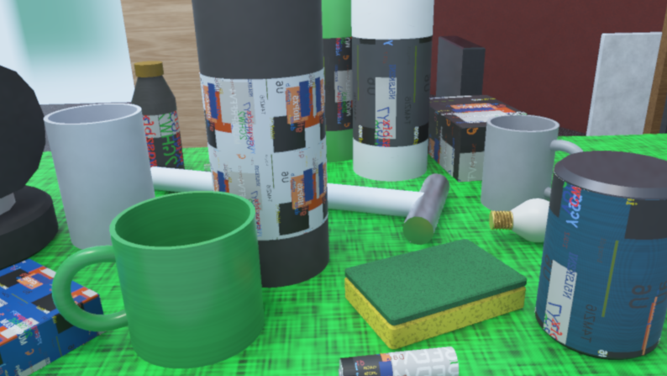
Operator: The sponge at pixel (433, 291) is how far from the camera?
Robot: About 352 millimetres.
Operator: Which is nearer in depth, the box at pixel (19, 324) or point (186, 233)?
Robot: The box at pixel (19, 324).
Operator: Estimate depth: point (116, 319).
Robot: About 335 millimetres.
Operator: Does the battery at pixel (398, 368) sit beyond the 160 millimetres mark from the camera?
Robot: Yes.
Operator: the depth at the can at pixel (611, 251)?
Robot: About 294 millimetres.
Operator: Tell me if point (648, 236) is nearer to the camera than 600 millimetres.
Robot: Yes.
Operator: Check: point (514, 281) nearer than 180 millimetres to camera?
Robot: No.
